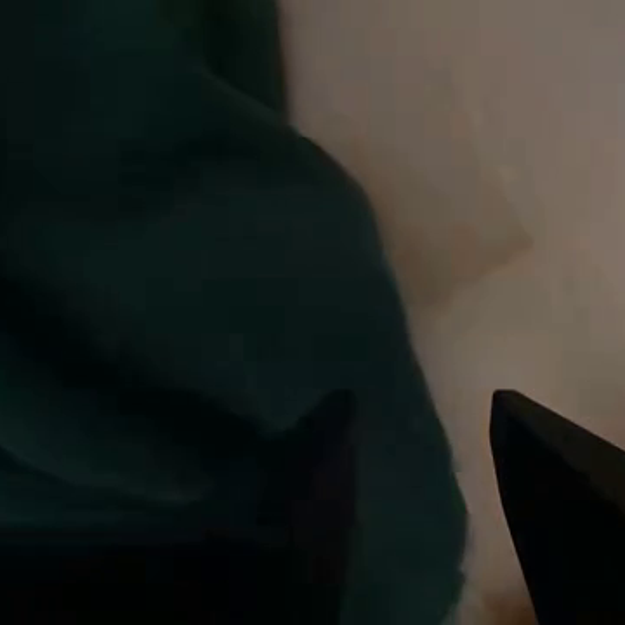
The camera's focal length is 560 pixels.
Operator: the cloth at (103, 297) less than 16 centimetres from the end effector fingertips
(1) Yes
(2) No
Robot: 1
